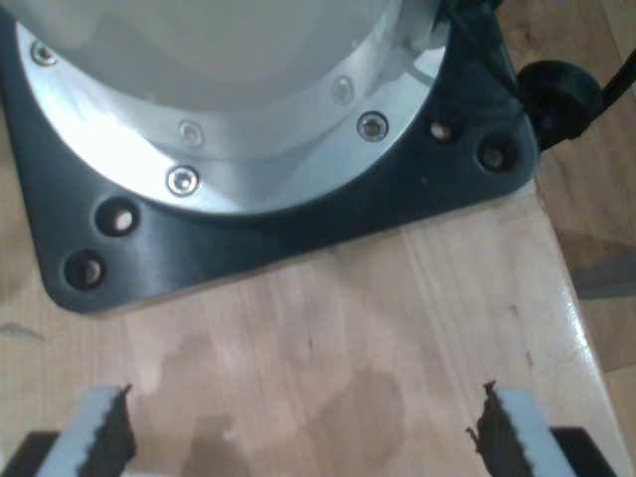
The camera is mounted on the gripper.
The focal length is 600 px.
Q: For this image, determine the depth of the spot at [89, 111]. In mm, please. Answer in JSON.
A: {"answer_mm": 166}
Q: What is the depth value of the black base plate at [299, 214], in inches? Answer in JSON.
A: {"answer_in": 7}
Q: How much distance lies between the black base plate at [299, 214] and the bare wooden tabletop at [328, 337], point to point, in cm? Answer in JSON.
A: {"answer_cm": 4}
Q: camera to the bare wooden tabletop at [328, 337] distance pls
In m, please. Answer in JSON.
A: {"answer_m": 0.17}
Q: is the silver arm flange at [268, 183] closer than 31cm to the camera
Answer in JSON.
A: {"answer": true}
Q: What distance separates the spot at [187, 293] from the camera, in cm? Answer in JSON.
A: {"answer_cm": 18}
